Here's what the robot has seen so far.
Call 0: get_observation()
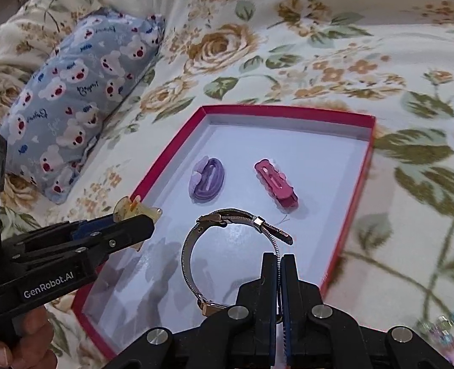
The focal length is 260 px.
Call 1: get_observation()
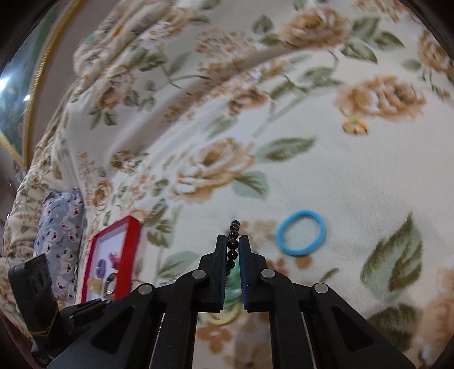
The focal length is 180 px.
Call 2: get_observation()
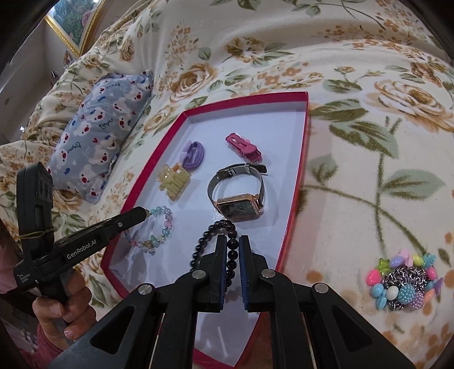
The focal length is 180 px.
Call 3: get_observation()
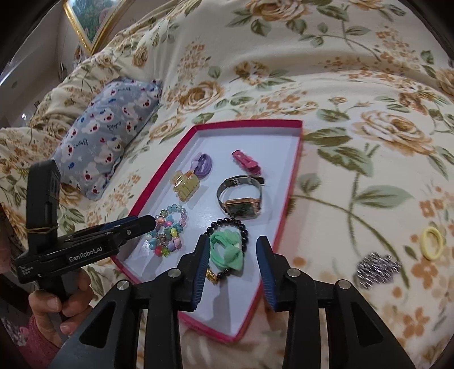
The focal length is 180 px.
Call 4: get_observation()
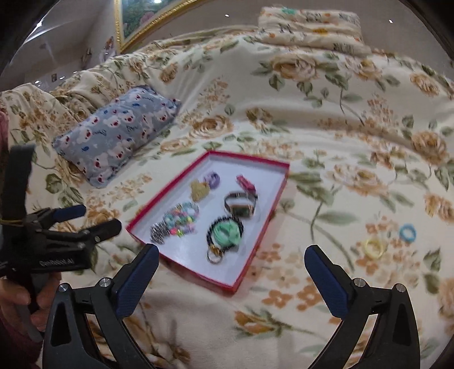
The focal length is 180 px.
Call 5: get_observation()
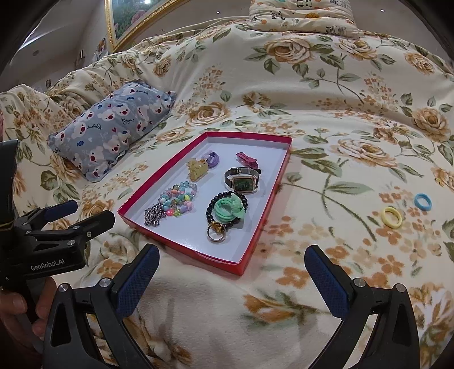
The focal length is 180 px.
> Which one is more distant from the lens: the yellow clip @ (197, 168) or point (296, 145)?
point (296, 145)
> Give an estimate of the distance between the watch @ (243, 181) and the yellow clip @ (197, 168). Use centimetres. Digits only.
9.5
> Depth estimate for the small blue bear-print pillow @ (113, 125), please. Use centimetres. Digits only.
51.6
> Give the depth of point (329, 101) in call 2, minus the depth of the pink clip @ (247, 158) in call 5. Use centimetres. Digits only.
-13.6
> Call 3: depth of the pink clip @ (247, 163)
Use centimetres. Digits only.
23.5
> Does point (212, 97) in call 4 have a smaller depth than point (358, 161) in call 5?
No.
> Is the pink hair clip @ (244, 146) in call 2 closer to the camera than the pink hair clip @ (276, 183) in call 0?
Yes.
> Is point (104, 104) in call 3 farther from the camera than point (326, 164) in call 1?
Yes.
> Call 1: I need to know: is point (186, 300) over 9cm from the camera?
No.
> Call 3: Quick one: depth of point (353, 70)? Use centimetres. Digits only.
28.0
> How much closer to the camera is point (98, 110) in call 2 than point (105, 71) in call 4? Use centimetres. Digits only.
12.0
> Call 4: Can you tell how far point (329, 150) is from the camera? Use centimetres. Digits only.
42.8
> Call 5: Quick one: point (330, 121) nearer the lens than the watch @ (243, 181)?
No.
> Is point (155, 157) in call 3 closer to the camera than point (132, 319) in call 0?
No.
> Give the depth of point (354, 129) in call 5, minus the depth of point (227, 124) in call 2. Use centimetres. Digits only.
12.7
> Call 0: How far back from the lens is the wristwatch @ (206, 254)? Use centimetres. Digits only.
22.3
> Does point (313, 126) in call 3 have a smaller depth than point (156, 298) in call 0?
No.
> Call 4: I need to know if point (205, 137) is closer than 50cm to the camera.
No.
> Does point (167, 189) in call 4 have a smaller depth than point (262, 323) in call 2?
No.
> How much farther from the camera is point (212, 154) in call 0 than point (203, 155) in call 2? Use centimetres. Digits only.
7.0
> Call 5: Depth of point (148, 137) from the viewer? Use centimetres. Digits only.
66.4
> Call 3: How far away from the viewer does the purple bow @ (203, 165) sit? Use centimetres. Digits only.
27.4
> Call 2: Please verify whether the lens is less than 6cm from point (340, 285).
No.
